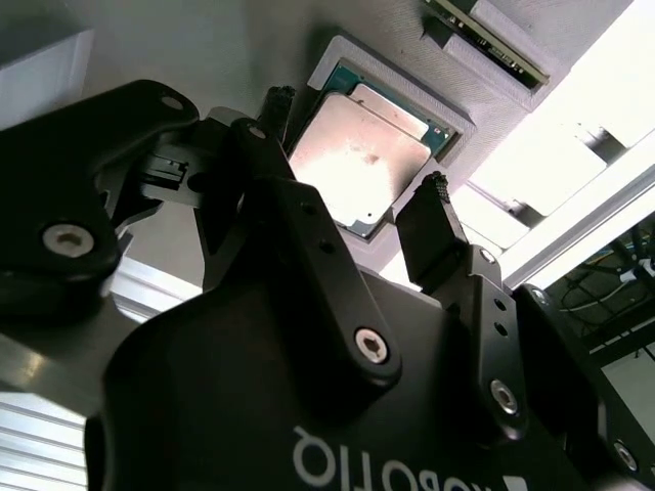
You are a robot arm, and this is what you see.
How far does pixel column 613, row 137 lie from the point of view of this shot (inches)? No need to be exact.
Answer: 6 in
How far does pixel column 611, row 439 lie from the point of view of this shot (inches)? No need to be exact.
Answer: 3 in
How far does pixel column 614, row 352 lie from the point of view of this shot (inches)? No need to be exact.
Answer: 42 in
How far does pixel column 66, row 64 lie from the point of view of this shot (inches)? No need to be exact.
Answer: 5 in
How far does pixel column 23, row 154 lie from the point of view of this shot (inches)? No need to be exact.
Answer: 3 in
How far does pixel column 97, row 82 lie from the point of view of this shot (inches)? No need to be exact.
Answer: 6 in
